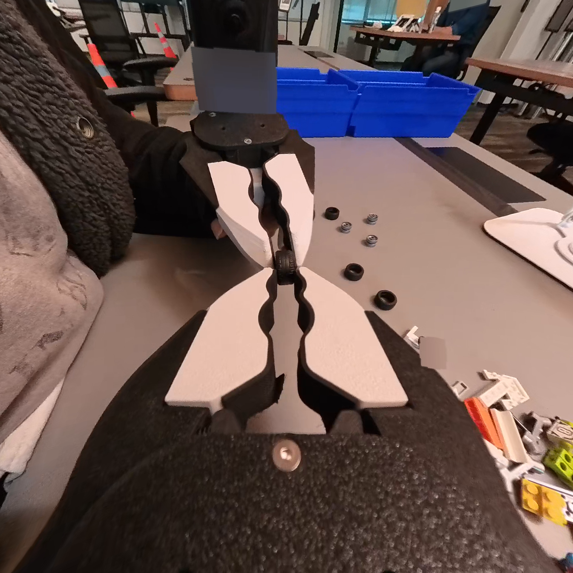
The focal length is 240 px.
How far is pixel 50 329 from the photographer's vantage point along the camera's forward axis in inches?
6.66

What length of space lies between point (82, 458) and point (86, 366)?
18.9 cm

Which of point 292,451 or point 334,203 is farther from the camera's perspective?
point 334,203

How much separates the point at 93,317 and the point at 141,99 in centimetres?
74.7

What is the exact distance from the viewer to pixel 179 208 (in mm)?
313

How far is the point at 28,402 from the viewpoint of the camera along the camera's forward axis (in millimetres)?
164

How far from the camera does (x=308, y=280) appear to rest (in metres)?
0.115

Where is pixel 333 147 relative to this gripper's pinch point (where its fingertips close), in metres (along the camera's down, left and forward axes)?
(-0.307, -0.108, 0.403)

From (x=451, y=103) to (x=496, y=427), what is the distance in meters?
0.695

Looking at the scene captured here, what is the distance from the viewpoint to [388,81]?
68.6cm

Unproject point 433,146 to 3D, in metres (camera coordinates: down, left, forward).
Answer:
(-0.338, -0.354, 0.581)

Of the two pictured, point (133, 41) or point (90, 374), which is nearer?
point (90, 374)

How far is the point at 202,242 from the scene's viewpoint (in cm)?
31.0

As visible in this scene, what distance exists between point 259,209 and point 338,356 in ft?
0.369

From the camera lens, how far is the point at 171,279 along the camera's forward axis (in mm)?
263

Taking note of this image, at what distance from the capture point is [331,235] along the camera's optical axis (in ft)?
1.079

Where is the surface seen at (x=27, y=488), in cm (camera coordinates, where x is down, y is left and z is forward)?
(12.3, 15.7, 14.6)

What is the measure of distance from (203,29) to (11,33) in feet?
0.386

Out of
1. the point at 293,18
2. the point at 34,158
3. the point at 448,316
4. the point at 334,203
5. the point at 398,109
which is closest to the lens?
the point at 34,158

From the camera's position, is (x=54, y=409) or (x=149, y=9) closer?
(x=54, y=409)

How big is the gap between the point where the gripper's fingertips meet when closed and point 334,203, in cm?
28.1

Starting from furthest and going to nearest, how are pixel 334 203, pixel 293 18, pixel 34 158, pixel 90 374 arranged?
1. pixel 293 18
2. pixel 334 203
3. pixel 90 374
4. pixel 34 158

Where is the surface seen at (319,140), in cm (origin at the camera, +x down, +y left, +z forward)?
(-34.8, -7.9, 57.3)

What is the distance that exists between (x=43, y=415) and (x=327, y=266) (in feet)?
0.905

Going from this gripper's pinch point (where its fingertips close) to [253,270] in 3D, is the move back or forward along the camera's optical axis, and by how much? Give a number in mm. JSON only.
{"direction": "forward", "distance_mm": 134}

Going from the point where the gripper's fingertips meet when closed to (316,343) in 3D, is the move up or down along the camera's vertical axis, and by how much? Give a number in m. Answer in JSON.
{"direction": "down", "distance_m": 0.028}

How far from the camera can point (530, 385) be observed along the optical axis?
203 millimetres
